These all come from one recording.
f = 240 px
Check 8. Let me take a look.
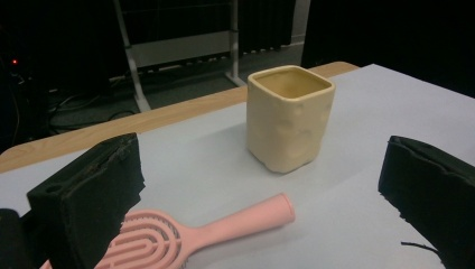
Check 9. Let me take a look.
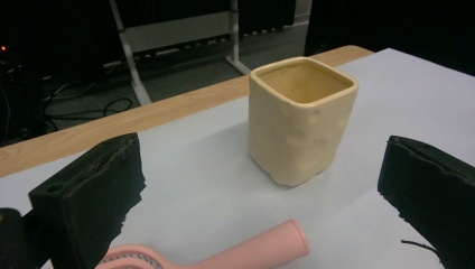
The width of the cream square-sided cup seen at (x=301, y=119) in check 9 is 98mm.
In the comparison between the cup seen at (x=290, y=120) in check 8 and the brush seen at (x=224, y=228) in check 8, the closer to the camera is the brush.
